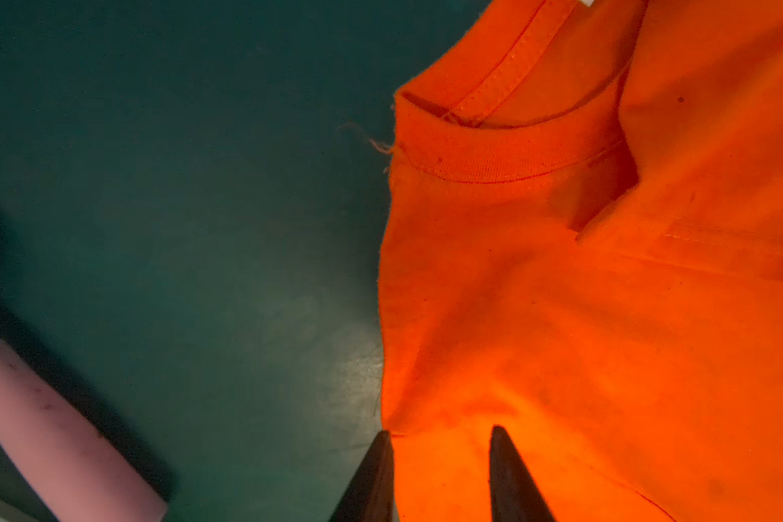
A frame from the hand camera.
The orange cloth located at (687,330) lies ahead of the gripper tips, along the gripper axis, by 0.050 m.
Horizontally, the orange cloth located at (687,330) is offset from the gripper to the right.
